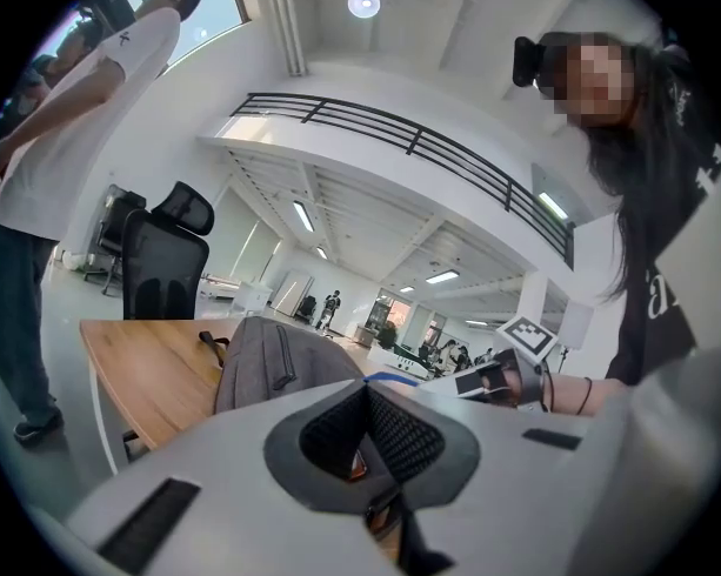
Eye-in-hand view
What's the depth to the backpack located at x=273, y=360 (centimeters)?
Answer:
It's 24.8 cm away.
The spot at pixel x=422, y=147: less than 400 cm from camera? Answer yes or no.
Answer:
yes
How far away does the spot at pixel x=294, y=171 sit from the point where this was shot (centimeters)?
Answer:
Looks like 254.7 cm.
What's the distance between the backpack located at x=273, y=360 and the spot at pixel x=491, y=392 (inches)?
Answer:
Best guess: 11.4 in.
